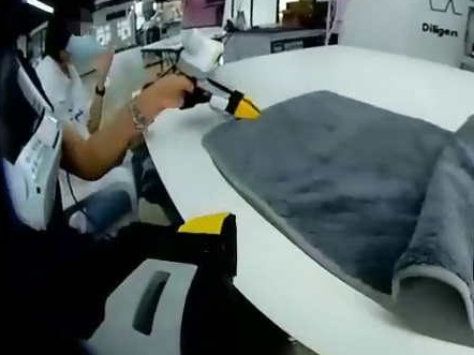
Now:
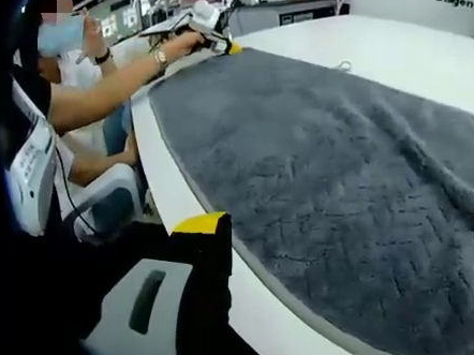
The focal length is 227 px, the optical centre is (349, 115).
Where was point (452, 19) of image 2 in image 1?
[436, 49]
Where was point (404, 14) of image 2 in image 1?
[391, 44]
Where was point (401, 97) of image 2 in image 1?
[380, 118]
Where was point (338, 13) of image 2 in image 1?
[327, 42]
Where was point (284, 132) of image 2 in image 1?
[282, 143]
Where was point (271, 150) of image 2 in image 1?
[272, 156]
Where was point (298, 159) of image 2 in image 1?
[294, 162]
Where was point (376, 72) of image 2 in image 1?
[360, 98]
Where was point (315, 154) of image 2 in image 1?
[308, 159]
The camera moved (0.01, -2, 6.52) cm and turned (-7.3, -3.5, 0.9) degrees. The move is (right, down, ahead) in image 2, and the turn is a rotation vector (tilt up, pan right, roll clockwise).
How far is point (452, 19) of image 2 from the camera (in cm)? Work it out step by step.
Same point in image 1: (436, 49)
Lens distortion: too large to triangulate
Depth ≈ 241.1 cm
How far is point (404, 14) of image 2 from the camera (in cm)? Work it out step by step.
Same point in image 1: (391, 44)
Lens distortion: too large to triangulate
Depth ≈ 266.9 cm
